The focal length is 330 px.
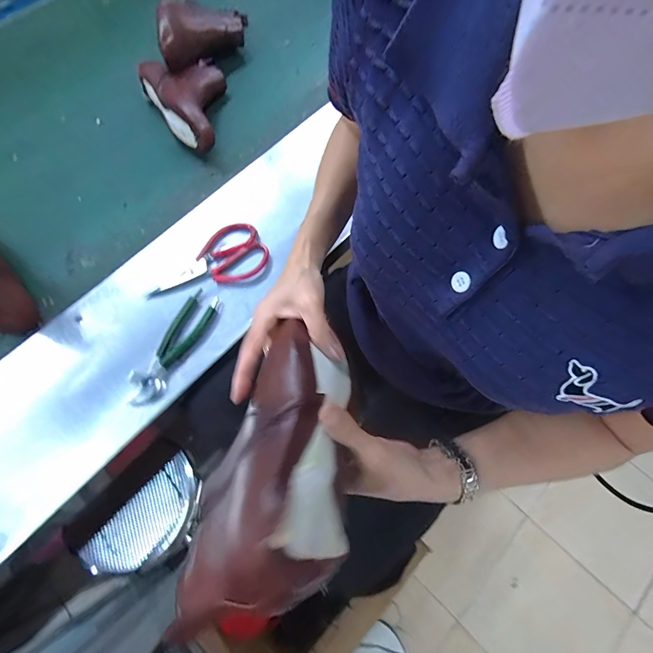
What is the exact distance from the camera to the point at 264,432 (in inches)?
9.88

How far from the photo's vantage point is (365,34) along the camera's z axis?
19.6 centimetres

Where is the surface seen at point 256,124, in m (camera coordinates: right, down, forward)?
(-0.143, -0.415, 0.685)

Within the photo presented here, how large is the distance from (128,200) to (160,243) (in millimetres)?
149

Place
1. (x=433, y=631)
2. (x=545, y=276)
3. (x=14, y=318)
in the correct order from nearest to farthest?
(x=545, y=276) < (x=14, y=318) < (x=433, y=631)

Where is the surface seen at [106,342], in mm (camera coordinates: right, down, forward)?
(-339, 24, 515)

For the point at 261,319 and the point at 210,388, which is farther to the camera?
the point at 210,388

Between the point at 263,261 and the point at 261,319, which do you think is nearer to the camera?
the point at 261,319

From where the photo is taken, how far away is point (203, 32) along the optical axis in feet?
2.264

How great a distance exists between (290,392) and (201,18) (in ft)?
2.752

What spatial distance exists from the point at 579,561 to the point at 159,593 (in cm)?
137.9

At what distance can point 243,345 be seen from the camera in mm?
316

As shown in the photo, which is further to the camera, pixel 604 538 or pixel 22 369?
pixel 604 538

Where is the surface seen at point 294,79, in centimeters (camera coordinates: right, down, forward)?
(-6.9, -53.4, 72.3)

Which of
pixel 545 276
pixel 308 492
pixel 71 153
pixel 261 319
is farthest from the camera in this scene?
pixel 71 153

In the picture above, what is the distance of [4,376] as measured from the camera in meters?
0.485

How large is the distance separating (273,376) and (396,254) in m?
0.152

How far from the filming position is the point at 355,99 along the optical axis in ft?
0.744

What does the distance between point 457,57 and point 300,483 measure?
254 mm

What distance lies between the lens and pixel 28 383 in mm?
486

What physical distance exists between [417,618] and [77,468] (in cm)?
111.0

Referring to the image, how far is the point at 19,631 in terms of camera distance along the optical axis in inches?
37.50

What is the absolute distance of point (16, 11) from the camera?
0.742 metres
